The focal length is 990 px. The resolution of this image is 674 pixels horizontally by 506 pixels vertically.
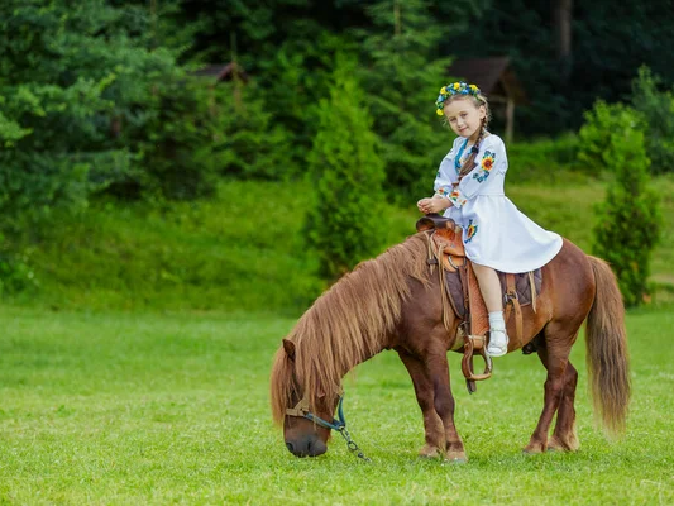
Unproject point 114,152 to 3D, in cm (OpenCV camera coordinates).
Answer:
(-465, -210, 2062)

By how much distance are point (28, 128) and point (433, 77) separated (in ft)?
44.6

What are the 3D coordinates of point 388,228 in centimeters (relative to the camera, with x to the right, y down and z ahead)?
(107, -51, 2032)

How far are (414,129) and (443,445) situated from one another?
23.2 meters

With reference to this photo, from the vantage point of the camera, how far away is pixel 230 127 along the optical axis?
1188 inches

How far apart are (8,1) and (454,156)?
14353mm

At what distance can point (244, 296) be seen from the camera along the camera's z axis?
21382 millimetres

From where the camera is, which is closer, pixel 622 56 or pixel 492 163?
pixel 492 163

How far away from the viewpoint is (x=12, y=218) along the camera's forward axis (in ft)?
69.2

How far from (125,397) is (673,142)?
20.8m

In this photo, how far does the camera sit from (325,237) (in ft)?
65.9

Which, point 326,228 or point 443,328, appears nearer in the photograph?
point 443,328

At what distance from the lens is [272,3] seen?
35.1 metres

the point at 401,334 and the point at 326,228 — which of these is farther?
the point at 326,228

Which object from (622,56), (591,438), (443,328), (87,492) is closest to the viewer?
(87,492)

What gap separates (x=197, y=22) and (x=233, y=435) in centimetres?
2618

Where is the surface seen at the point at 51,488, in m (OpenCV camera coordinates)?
(-1.53, 1.26, 5.29)

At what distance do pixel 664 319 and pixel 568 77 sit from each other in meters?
20.2

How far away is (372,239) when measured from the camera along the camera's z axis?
65.3 ft

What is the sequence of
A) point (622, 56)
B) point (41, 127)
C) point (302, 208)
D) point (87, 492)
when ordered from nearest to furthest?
point (87, 492), point (41, 127), point (302, 208), point (622, 56)

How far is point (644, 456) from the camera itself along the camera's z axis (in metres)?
6.15

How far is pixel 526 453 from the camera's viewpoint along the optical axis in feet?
20.5

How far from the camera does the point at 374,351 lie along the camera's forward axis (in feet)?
19.7
